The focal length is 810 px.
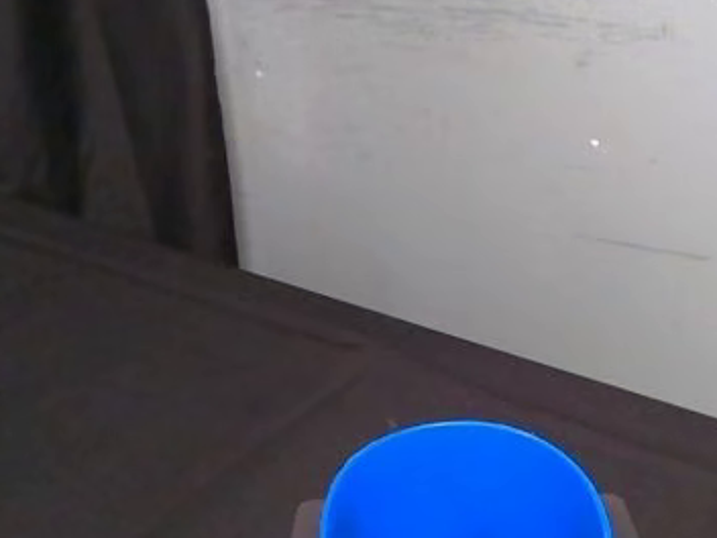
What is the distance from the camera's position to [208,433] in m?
0.418

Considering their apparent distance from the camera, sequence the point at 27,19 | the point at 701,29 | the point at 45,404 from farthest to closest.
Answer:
the point at 27,19 → the point at 701,29 → the point at 45,404

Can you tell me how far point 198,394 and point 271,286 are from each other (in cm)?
13.8

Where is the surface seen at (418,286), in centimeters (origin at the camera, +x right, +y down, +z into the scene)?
(6.7, 1.9, 88.8)

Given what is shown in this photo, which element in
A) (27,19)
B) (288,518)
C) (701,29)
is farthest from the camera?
(27,19)

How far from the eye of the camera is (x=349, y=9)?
81.5 cm

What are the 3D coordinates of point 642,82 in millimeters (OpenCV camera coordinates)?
(236, -155, 654)

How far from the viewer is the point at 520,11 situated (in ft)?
2.299

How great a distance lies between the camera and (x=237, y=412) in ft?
1.417

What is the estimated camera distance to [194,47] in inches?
35.48

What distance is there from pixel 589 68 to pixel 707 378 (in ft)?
0.978

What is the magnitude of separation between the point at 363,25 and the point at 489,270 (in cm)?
27.8

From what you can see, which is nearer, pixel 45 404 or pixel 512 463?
pixel 512 463

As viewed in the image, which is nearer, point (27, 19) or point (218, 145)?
point (27, 19)

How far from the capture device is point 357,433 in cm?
40.9

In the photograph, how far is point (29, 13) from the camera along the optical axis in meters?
0.834

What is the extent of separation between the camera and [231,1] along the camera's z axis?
0.908 meters

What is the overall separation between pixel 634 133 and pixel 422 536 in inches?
22.26

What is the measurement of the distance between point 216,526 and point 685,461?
218 mm

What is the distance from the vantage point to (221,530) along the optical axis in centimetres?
35.0

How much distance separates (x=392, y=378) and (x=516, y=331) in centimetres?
40.0

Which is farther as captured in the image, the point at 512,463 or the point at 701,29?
the point at 701,29

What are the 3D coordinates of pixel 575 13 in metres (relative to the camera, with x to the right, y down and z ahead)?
(0.183, -0.216, 0.670)
